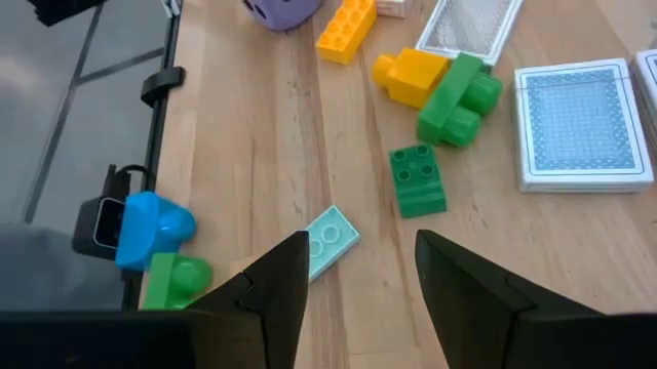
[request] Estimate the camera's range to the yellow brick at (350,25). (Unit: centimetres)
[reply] It's about 30.8 centimetres away.
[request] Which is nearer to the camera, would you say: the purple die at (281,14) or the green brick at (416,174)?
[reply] The green brick, I think.
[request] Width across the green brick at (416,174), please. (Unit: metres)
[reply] 0.031 metres or so.
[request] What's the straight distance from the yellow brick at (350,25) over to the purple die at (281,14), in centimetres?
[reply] Straight line: 7.9 centimetres.
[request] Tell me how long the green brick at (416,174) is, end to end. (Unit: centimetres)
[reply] 4.9 centimetres or so.
